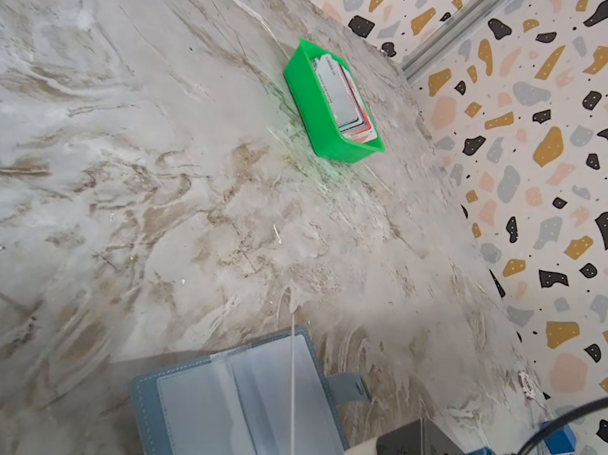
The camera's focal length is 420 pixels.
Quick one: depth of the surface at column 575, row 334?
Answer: 692 mm
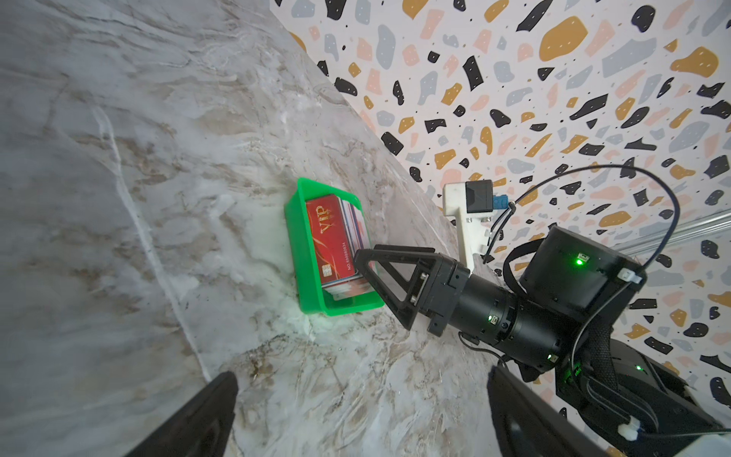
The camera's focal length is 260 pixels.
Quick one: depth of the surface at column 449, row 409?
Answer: 372 mm
